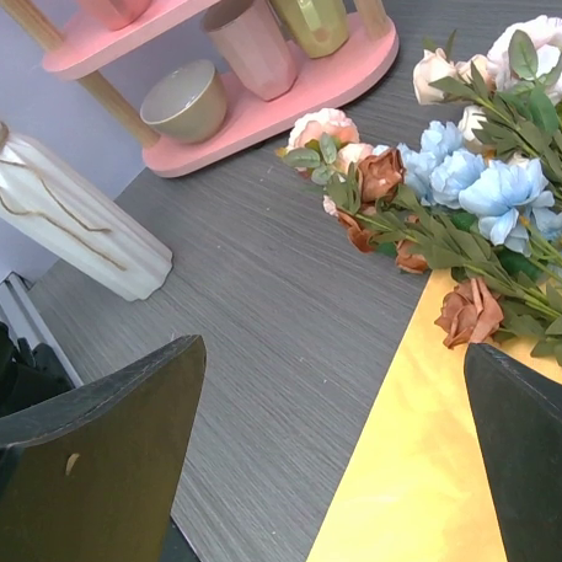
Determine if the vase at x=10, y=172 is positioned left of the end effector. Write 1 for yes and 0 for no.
1
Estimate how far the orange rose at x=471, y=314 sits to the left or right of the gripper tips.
right: 89 millimetres
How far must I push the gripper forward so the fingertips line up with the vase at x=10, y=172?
271 millimetres
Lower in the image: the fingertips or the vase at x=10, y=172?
the fingertips
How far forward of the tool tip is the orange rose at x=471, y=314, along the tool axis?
114 millimetres
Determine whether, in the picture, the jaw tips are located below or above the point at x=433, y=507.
above
